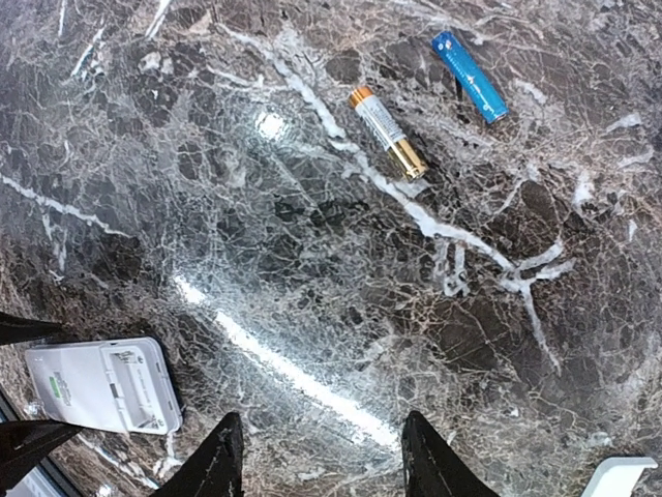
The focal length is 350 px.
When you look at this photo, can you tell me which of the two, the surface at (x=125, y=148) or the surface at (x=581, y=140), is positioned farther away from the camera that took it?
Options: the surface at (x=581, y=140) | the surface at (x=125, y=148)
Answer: the surface at (x=125, y=148)
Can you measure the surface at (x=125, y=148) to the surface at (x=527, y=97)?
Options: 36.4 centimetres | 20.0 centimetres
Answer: 20.0 centimetres
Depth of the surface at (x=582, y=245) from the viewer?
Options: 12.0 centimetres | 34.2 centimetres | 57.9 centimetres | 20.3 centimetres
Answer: 12.0 centimetres
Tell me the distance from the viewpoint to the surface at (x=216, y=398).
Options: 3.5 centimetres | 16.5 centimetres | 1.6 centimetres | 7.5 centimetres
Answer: 16.5 centimetres
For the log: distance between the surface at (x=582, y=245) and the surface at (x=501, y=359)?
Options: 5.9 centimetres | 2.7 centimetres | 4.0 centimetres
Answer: 5.9 centimetres
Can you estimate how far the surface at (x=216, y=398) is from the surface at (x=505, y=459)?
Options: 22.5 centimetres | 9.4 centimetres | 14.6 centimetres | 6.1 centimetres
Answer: 14.6 centimetres
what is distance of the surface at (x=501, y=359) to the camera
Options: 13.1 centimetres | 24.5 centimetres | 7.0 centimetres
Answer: 13.1 centimetres
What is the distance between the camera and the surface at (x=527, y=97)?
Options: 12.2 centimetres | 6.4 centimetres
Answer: 12.2 centimetres
